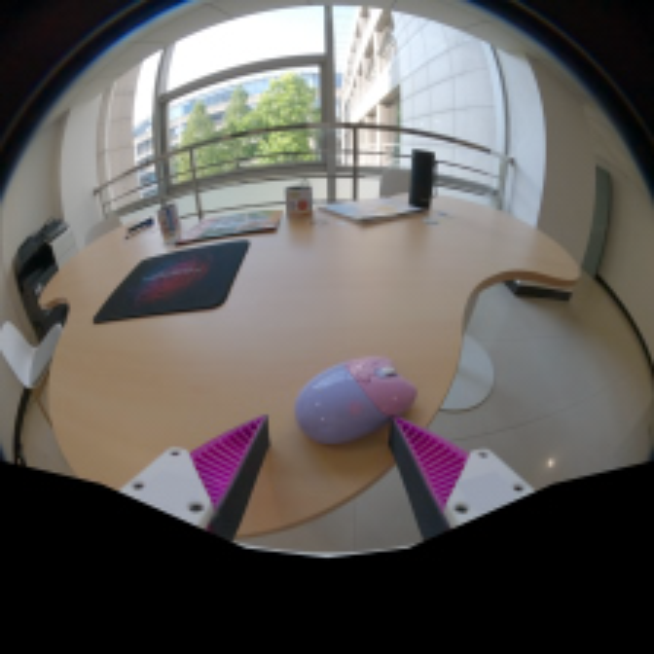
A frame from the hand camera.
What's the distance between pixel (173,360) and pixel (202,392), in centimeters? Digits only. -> 6.9
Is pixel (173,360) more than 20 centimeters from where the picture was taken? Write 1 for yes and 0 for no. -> 1
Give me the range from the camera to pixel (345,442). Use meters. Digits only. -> 0.187
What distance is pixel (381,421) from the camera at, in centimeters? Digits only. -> 18.0
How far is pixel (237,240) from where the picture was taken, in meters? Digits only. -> 0.524
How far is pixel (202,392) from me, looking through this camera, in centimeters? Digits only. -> 22.4
